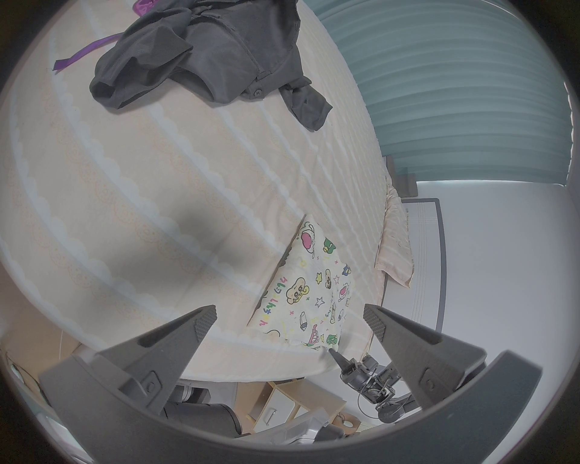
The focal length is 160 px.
Please report how much more distance separates the camera from the spot at pixel (332,226) than from the spot at pixel (232,333).
1. 20.0 cm 2. 41.5 cm
1. 20.0 cm
the depth at the spot at pixel (175,131)?
1. 44.0 cm 2. 24.1 cm 3. 13.2 cm
3. 13.2 cm
What's the range from the camera to the spot at pixel (284,274)?
1. 6.9 cm 2. 12.7 cm 3. 3.7 cm 4. 23.5 cm
4. 23.5 cm
Which of the spot at pixel (178,260) or the spot at pixel (263,180) is the shorter distance from the camera?
1. the spot at pixel (263,180) 2. the spot at pixel (178,260)
2. the spot at pixel (178,260)
Please compute the straight-line distance between the spot at pixel (332,226) and the spot at pixel (178,260).
1. 134.1 cm 2. 33.6 cm 3. 267.9 cm 4. 67.1 cm
2. 33.6 cm
Please tell me the depth of the spot at pixel (181,310) as seen from the camera.
1. 14.3 cm 2. 31.1 cm
1. 14.3 cm
